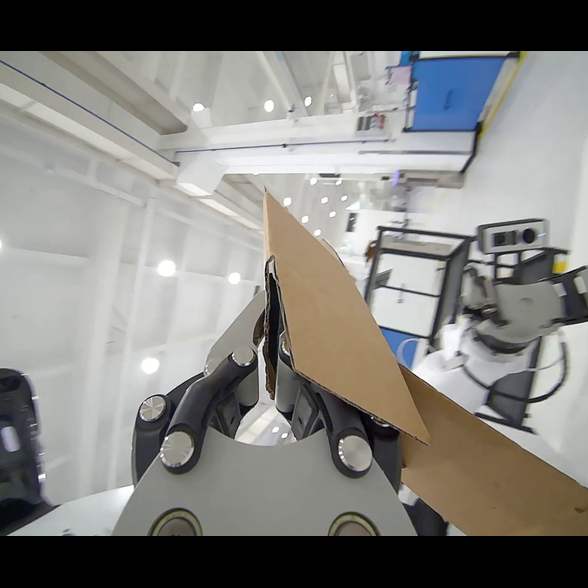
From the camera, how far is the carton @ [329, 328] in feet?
0.3 ft
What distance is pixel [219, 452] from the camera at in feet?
0.2 ft
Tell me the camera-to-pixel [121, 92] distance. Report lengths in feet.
8.3 ft
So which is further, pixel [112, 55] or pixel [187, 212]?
pixel [187, 212]
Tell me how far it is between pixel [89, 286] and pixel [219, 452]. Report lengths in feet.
12.1 ft
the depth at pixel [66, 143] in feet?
7.7 ft
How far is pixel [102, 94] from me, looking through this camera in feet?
8.2 ft
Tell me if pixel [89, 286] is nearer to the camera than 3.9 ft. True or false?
false
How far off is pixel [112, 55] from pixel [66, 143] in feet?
3.6 ft
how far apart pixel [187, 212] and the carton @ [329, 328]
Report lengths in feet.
14.1 ft
